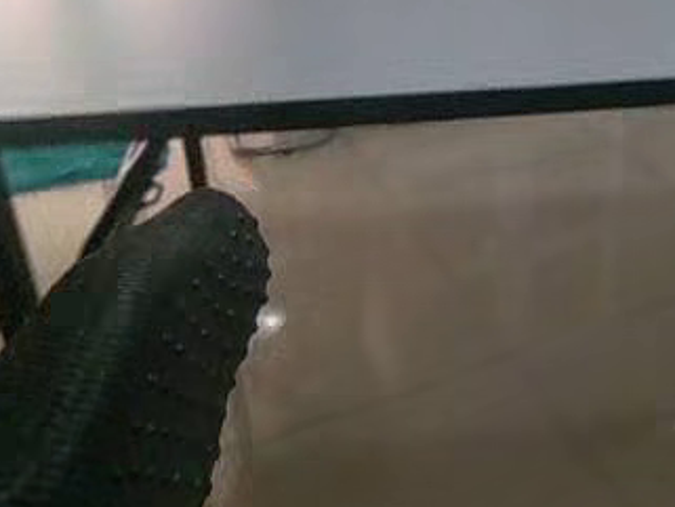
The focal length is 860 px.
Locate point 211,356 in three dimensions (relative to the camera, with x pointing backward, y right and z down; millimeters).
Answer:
(-88, -12, 10)

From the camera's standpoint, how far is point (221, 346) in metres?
0.092

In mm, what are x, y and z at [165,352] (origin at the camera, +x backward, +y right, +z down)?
(-77, -15, 8)

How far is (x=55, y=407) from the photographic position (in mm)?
66

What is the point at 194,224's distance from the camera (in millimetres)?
90

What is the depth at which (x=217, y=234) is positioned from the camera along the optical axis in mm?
91

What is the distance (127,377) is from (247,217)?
0.030 metres

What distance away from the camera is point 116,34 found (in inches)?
22.34

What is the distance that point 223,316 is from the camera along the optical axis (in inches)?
3.61

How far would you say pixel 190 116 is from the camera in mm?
469

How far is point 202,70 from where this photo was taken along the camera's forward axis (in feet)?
1.648

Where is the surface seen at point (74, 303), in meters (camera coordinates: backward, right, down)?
(-0.076, -0.022, 0.004)

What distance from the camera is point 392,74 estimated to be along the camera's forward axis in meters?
0.474
